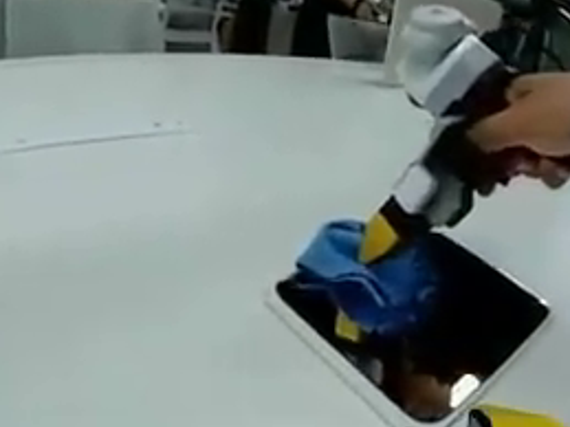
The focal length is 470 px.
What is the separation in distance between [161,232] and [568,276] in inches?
18.08

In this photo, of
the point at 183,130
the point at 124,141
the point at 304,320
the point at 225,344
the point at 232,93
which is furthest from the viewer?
the point at 232,93

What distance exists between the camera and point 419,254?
1.178ft

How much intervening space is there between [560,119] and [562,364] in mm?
204

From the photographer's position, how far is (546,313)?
38.8 cm

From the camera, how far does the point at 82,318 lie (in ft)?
0.941

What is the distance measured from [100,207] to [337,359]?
0.882ft

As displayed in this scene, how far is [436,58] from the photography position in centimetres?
31.3

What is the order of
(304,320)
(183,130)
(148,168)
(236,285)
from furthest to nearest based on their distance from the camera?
(183,130) → (148,168) → (236,285) → (304,320)

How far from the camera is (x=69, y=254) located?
1.139ft

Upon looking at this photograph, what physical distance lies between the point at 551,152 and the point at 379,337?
17.9 centimetres

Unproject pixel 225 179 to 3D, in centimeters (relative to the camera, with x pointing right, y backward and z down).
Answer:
(-6.8, -53.2, -3.9)

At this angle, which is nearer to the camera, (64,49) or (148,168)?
(148,168)

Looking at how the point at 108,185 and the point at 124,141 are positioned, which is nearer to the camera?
the point at 108,185

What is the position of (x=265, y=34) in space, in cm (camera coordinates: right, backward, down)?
(-13.2, -396.0, -159.8)

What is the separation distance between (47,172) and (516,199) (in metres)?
0.664

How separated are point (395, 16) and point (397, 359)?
1.107 meters

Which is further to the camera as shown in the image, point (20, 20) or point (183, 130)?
point (20, 20)

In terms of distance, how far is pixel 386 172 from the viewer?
2.131 ft

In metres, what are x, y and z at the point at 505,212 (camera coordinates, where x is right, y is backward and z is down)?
(0.316, -0.612, -0.004)

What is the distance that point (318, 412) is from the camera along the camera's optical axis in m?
0.258

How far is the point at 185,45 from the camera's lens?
3365 millimetres

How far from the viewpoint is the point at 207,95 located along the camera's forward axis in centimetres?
87.1
